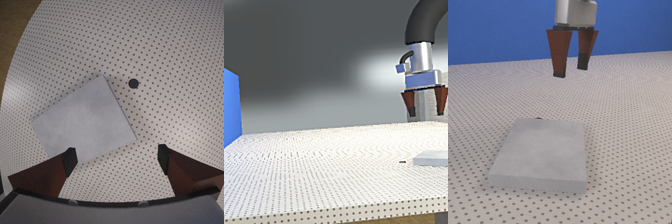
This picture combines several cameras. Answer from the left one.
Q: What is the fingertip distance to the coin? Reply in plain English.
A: From the end effector fingertips to the coin it is 5.5 inches.
